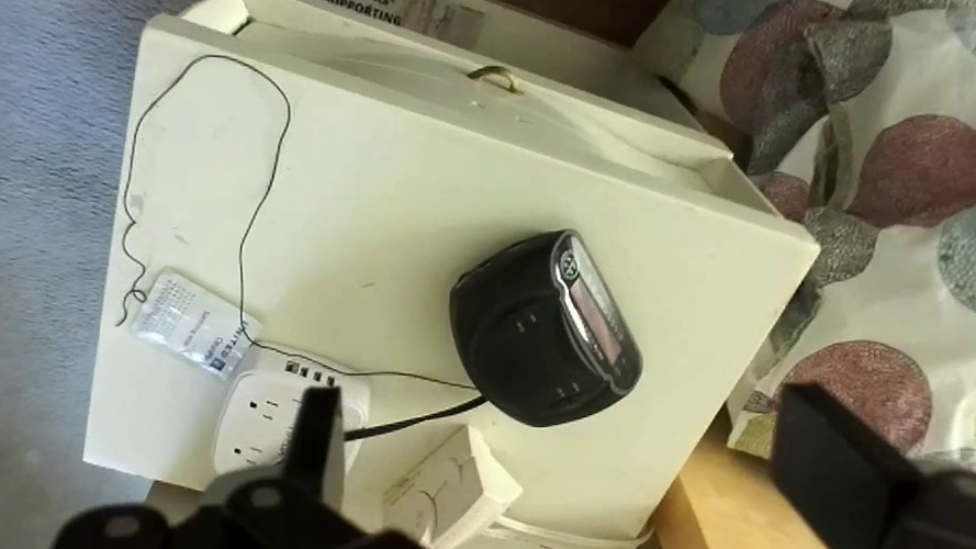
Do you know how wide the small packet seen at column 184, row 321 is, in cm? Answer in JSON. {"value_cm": 7.8}
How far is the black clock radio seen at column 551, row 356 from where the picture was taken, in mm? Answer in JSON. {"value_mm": 526}
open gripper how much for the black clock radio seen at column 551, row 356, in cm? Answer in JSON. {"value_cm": 10.9}
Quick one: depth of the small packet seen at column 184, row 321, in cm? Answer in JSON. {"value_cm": 57.9}
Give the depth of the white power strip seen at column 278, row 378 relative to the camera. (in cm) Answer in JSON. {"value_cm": 55.7}
